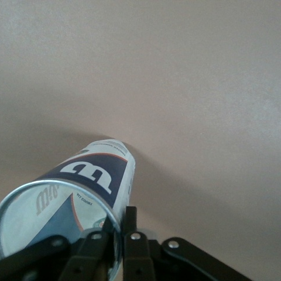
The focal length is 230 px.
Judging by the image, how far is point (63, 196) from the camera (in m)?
0.20

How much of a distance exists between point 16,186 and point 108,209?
0.907 feet

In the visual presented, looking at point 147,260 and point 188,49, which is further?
point 188,49

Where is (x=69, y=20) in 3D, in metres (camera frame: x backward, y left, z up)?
(-0.300, 0.095, 0.160)

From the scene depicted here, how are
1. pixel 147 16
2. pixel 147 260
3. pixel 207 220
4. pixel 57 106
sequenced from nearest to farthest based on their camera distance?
pixel 147 260 → pixel 147 16 → pixel 57 106 → pixel 207 220

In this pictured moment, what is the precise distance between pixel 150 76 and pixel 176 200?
0.604 ft

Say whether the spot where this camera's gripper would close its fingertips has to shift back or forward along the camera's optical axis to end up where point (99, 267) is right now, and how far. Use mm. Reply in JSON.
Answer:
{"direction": "back", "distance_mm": 66}

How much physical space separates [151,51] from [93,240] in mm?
258

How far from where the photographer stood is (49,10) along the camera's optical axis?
0.30 m

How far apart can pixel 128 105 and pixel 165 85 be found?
57 millimetres

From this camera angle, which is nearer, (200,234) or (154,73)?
(154,73)

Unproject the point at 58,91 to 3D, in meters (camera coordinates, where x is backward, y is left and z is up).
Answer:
(-0.316, 0.115, 0.069)

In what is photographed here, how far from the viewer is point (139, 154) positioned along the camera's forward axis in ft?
1.08

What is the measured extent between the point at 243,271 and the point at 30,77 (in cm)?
43.5

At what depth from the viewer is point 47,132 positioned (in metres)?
0.33

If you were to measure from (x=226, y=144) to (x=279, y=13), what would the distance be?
0.18 m

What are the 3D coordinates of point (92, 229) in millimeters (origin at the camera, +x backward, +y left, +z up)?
(-130, 28, -51)

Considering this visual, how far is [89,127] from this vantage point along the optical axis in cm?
32.3

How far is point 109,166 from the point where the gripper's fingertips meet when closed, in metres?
0.05

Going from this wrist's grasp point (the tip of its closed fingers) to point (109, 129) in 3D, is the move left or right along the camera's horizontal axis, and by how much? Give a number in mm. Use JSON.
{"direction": "left", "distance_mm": 31}

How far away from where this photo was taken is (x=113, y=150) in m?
0.23

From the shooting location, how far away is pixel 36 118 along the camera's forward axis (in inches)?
12.70

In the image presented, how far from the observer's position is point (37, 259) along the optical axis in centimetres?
9.8

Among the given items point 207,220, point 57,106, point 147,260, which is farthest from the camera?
point 207,220

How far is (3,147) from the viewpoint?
0.33 meters

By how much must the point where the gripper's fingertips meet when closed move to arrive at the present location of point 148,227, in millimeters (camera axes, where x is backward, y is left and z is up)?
(-184, -26, -70)

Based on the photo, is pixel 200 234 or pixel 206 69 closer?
pixel 206 69
